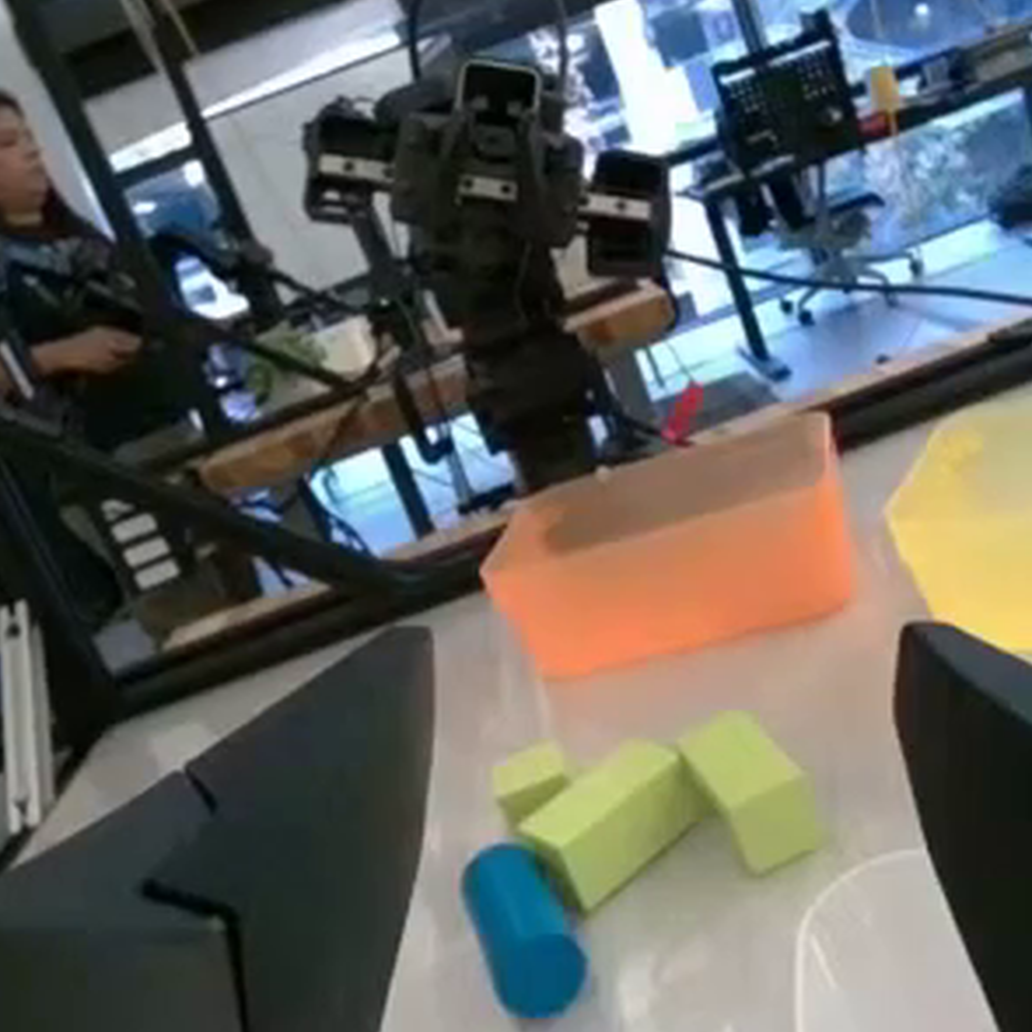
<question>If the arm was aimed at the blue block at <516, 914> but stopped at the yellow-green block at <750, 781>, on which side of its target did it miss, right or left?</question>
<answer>right</answer>
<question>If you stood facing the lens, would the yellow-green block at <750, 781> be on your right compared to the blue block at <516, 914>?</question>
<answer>no</answer>
